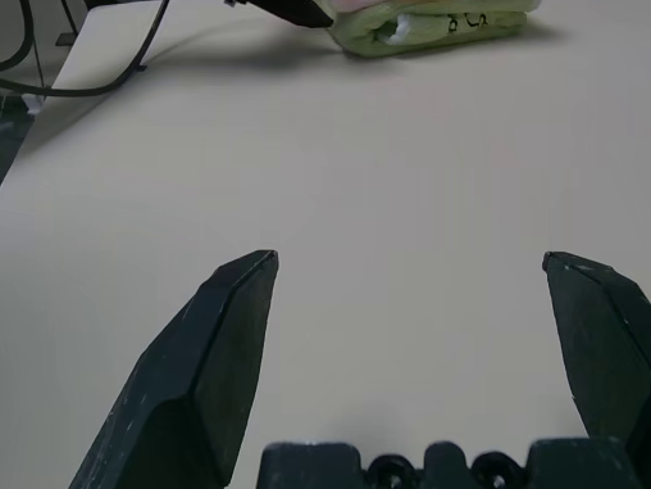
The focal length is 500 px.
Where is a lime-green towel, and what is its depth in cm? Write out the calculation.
Location: (406, 23)
Edge pixels: (333, 25), (525, 15)
Size in the image = √((525 - 333)² + (25 - 15)²) = 192 px
Physical size ≈ 17.6 cm
Depth = focal length · physical size / size in the image = 500 · 17.6 / 192 = 45.8 cm
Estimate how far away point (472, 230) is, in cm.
23.8
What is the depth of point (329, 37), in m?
0.47
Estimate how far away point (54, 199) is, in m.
0.27
